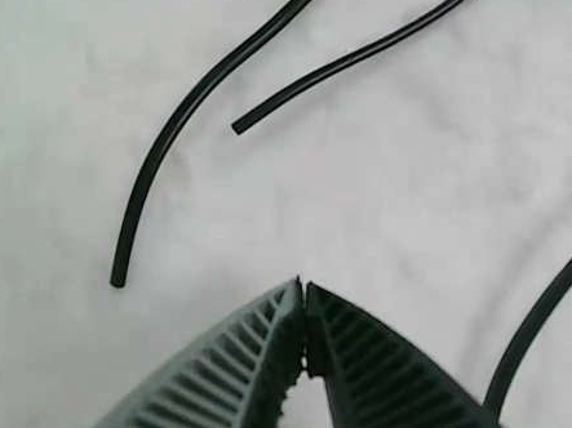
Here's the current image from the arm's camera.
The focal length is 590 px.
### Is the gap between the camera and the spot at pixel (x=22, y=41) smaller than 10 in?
yes

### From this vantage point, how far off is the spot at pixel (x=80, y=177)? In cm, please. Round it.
16 cm

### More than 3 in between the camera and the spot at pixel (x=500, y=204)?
yes

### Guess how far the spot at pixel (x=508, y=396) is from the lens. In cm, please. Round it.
13 cm

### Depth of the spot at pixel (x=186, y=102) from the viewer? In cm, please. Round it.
15 cm

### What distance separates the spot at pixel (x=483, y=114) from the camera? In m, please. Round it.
0.14 m

